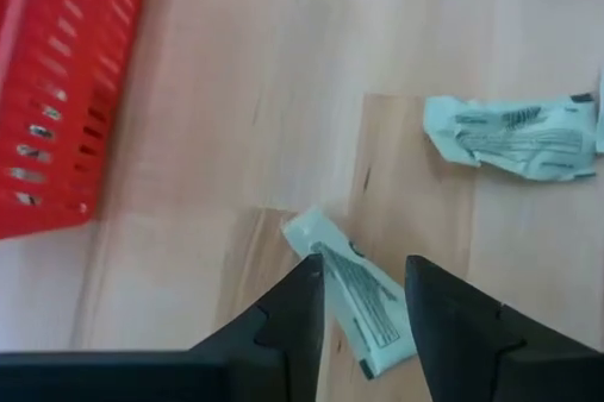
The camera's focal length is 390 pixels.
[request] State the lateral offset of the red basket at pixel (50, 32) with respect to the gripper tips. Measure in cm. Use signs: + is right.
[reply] -9.4
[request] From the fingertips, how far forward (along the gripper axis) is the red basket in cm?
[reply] 2.8
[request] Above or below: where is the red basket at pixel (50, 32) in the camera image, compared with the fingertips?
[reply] above
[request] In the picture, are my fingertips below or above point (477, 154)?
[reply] below
